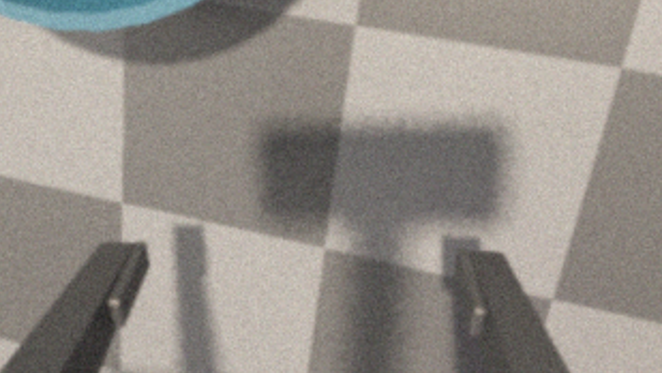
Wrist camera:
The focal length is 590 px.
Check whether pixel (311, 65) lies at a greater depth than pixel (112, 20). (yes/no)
Yes.
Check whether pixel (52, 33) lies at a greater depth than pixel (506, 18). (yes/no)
Yes.
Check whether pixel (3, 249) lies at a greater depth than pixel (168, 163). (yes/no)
Yes.
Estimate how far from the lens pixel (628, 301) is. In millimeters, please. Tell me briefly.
Roughly 136 mm.
